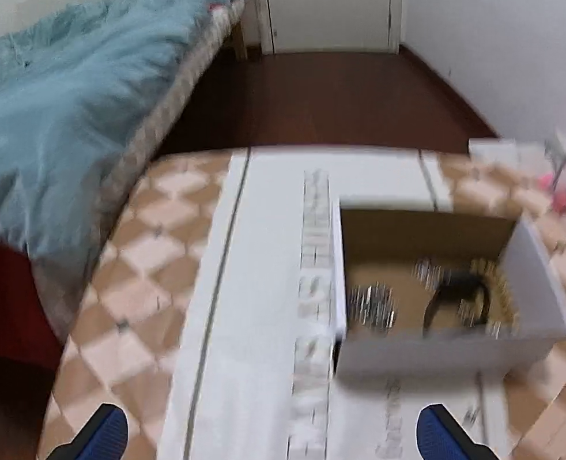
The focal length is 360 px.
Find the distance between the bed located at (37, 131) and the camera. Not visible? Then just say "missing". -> about 0.344 m
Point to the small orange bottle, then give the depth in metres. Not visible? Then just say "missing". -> missing
